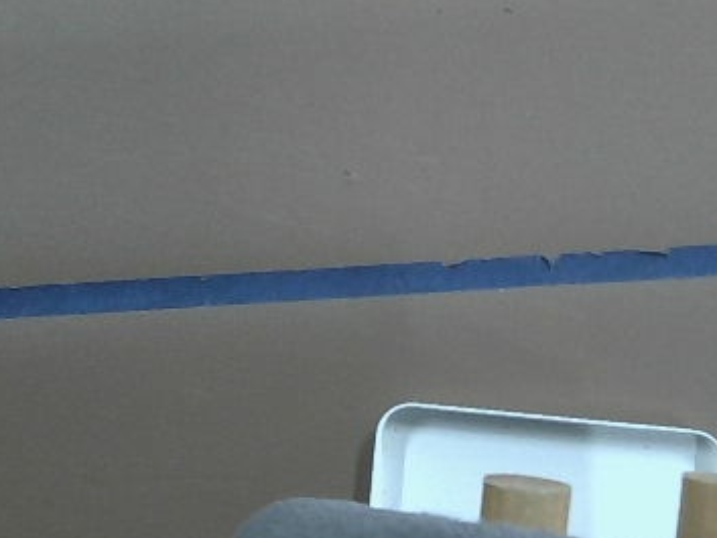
Give me the depth of point (579, 65). In cm, please. Tell me briefly. -> Close to 29.6 centimeters.
How far is it from point (715, 132) over to point (478, 378)? In cm, please. Tell me briefly. -> About 10.6 centimeters apart.
Find the depth of point (622, 492). In cm, please. Answer in a sentence. -> The camera is 28.2 centimeters from point (622, 492).
